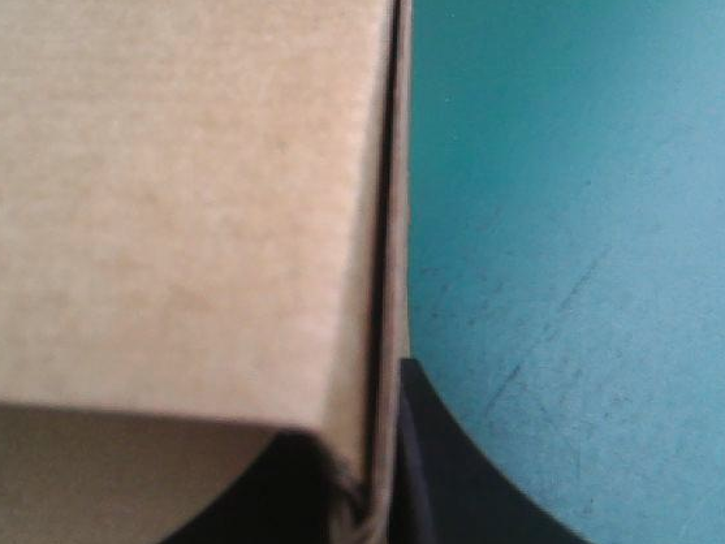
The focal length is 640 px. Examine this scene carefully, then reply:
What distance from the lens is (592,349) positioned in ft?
0.84

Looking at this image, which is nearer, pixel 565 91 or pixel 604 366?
pixel 604 366

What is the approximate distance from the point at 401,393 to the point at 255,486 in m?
0.03

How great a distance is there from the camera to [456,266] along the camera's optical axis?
28.3 cm

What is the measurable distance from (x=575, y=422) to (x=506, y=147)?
128mm

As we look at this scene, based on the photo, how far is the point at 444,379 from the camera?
0.868 feet

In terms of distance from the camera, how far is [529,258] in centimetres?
27.7

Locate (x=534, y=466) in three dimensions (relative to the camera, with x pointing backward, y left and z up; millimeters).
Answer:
(-244, -64, -72)

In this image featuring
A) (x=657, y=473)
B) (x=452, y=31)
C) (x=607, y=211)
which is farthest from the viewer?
(x=452, y=31)

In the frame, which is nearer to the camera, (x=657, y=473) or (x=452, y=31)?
(x=657, y=473)

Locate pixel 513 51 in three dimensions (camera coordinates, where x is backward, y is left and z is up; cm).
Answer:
(-32.3, -7.7, 11.2)

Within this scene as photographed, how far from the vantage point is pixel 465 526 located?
71 mm

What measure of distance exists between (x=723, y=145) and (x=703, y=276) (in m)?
0.06

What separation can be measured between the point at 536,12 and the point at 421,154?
0.332 feet

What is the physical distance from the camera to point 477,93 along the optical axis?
31.7 centimetres

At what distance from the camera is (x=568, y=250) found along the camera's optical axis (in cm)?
27.5

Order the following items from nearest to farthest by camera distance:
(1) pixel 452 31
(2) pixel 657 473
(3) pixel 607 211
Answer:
1. (2) pixel 657 473
2. (3) pixel 607 211
3. (1) pixel 452 31

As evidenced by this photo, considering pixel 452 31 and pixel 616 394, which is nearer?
pixel 616 394

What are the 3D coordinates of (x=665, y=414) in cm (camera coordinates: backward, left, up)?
(-24.1, -11.1, -5.2)

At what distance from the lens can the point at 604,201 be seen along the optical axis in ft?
0.92

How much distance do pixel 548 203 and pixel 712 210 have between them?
6.5 cm

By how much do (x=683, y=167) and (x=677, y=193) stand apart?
13 millimetres

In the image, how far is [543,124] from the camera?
0.30 metres
